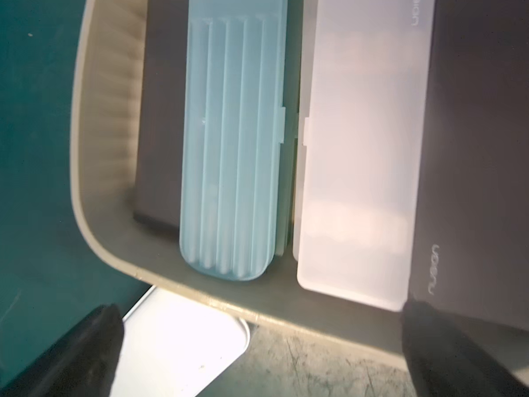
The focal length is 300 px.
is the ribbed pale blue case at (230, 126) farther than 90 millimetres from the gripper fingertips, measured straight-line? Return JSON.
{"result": true}
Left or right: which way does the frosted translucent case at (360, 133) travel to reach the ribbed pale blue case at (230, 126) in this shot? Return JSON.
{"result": "left"}
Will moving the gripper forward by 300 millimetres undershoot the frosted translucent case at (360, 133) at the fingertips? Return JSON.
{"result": false}
